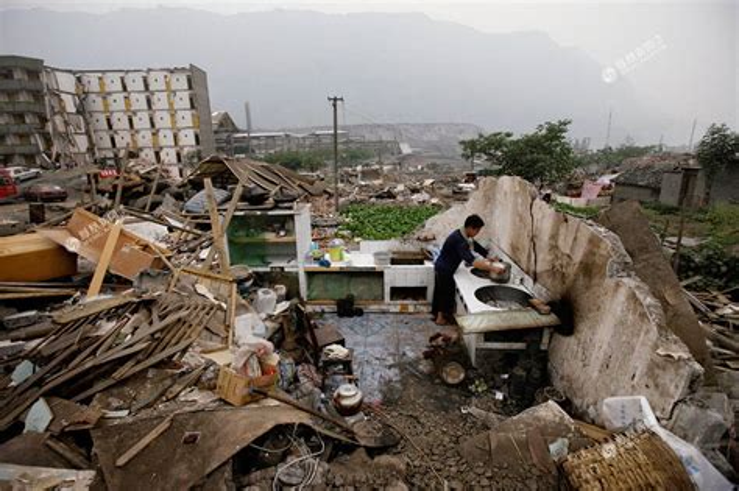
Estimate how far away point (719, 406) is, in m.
2.44
